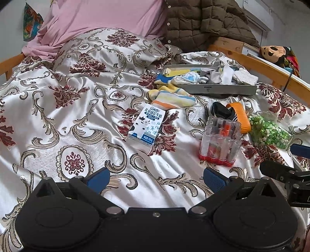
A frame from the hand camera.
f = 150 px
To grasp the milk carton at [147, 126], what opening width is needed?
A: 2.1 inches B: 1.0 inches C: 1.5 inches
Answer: A
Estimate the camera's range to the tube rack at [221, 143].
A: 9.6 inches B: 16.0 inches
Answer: A
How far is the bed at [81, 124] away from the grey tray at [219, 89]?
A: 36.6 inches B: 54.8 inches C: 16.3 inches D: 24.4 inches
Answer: C
